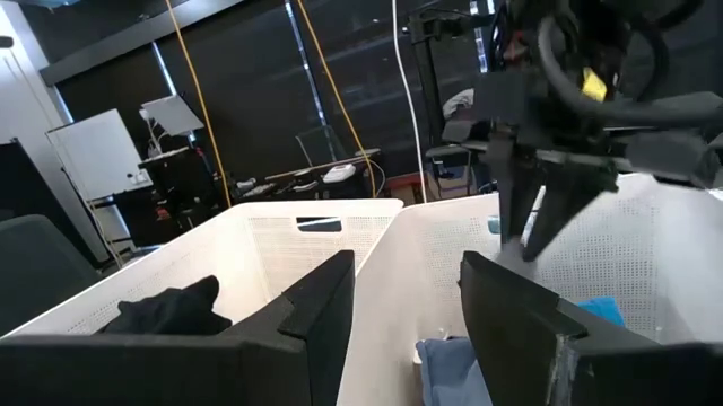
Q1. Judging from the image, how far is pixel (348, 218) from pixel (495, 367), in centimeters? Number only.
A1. 49

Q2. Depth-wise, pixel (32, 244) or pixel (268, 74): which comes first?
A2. pixel (32, 244)

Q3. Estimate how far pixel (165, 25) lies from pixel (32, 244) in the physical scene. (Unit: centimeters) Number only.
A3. 273

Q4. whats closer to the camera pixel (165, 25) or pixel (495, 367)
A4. pixel (495, 367)

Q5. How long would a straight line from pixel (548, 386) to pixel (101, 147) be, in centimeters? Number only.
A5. 428

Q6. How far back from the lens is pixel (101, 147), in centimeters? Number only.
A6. 345

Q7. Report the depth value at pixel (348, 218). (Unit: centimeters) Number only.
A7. 56

